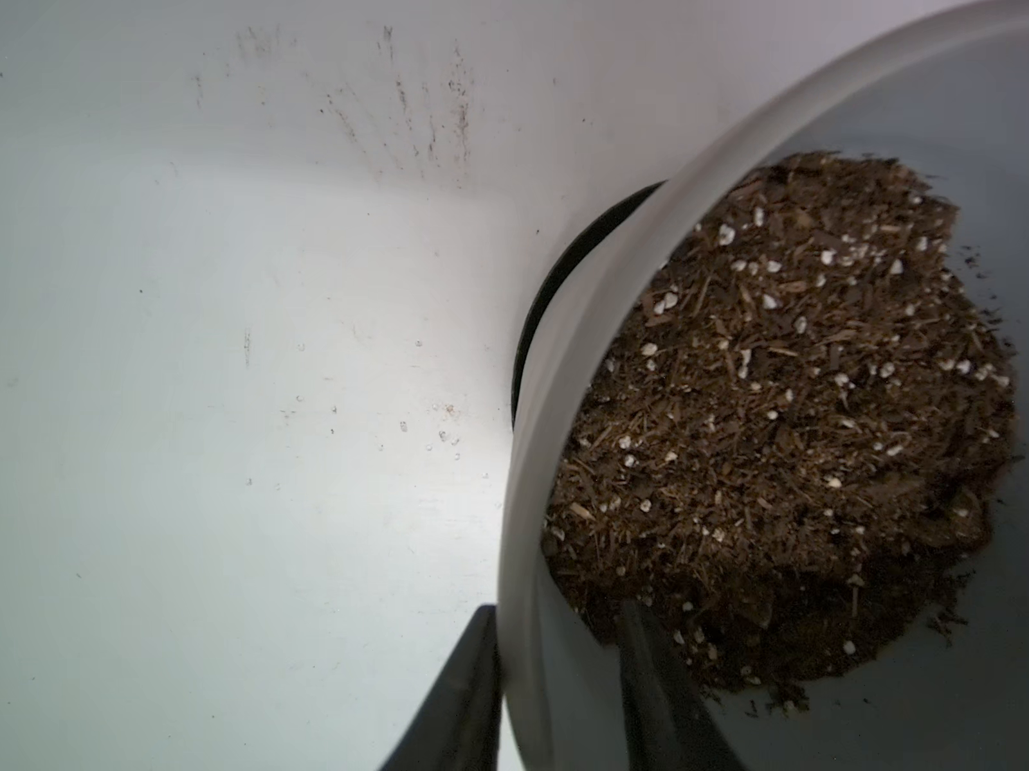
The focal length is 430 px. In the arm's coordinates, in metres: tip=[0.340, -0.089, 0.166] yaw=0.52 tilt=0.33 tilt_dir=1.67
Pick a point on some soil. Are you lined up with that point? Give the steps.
Soil: pixel (786, 461)
Going straight down, the gripper lands at: (528, 425)
Offset right in the picture ≈ 0.091 m
Offset up in the picture ≈ 0.010 m, ignoring height (the point only appears below the landing spot because of the viewpoint)
Picture right, in the arm's axes = (cos(yaw), sin(yaw)) = (cos(0.52), sin(0.52)) = (0.868, 0.497)
Picture up, in the arm's axes = (-sin(yaw), cos(yaw)) = (-0.497, 0.868)
Move = offset right · picture right + offset up · picture up = 0.091 · (0.868, 0.497) + 0.010 · (-0.497, 0.868) = (0.074, 0.054) m
New position = tip + move = (0.340, -0.089) + (0.074, 0.054) = (0.414, -0.035) m
Length of the move = √(0.074² + 0.054²) = 0.092 m
Lined up (within 0.02 m)? 0.092 ≥ 0.02, so no
